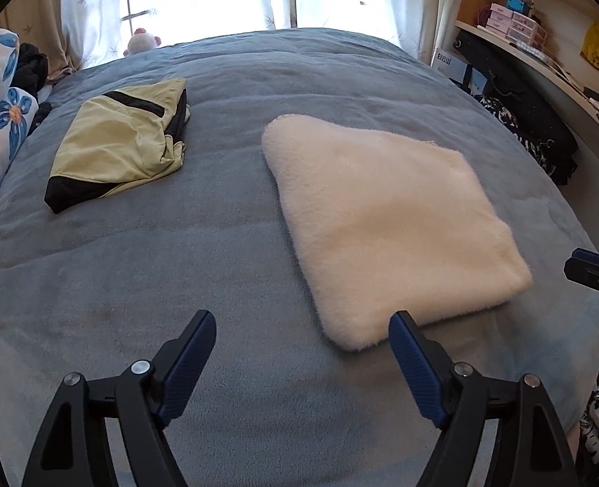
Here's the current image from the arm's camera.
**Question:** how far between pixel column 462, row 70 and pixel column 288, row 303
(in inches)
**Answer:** I'd say 54.4 inches.

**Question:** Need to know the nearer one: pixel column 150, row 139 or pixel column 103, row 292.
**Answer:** The nearer one is pixel column 103, row 292.

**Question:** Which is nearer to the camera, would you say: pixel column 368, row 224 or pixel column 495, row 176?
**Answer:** Pixel column 368, row 224 is nearer the lens.

